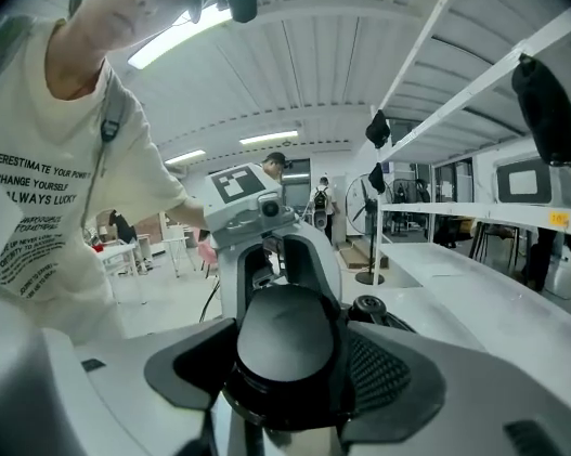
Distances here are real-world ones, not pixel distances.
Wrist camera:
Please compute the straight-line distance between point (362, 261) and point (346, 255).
I'd say 51.9 cm.
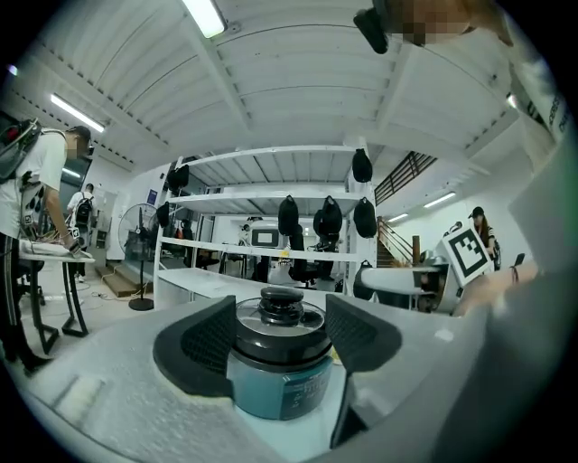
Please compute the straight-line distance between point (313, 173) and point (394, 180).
I'd say 457.9 cm.
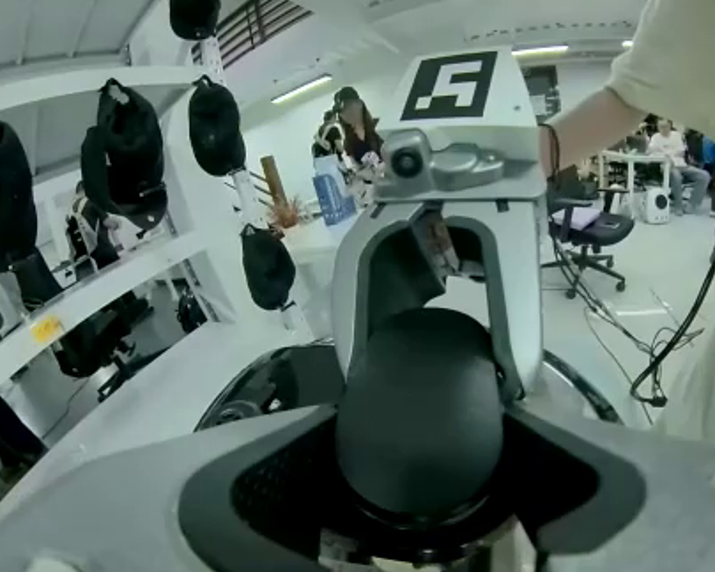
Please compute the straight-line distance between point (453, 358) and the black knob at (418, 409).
I'd say 2.5 cm.
